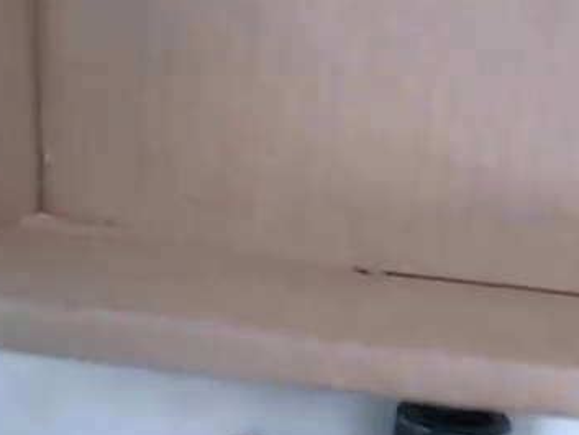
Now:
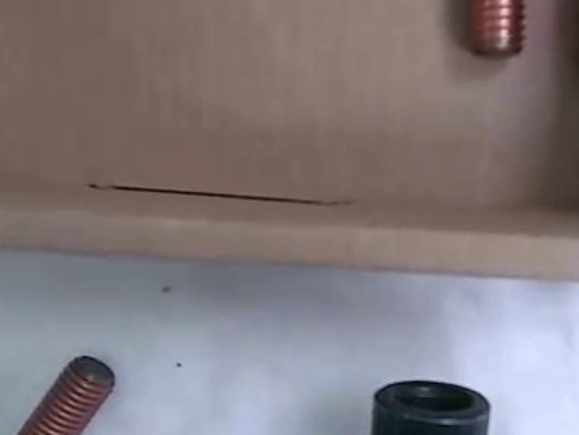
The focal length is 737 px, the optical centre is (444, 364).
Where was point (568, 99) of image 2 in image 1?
out of view
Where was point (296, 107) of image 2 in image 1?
out of view
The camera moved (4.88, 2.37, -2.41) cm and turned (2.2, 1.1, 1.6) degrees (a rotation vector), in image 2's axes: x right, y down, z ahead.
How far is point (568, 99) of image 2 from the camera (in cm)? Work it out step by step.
Same point in image 1: out of view, so can't triangulate
Depth by eye ≈ 12.6 cm
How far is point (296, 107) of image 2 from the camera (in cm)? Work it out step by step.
Same point in image 1: out of view, so can't triangulate
Depth by eye ≈ 13.0 cm
